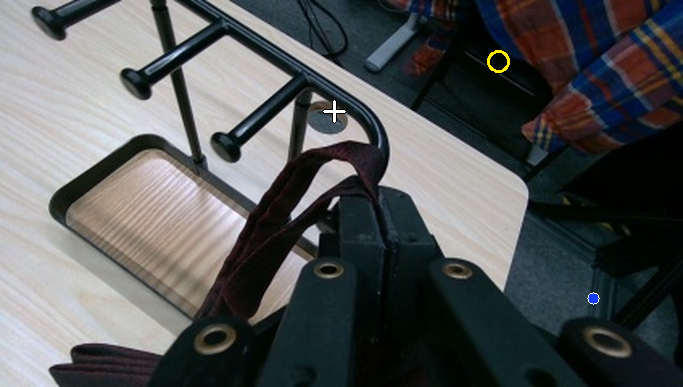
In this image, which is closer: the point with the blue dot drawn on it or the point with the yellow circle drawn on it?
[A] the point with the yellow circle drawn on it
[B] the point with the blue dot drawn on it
[A] the point with the yellow circle drawn on it

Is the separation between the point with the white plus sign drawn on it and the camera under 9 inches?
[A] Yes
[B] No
[B] No

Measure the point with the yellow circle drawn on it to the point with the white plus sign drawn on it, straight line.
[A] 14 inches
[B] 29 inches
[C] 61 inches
[B] 29 inches

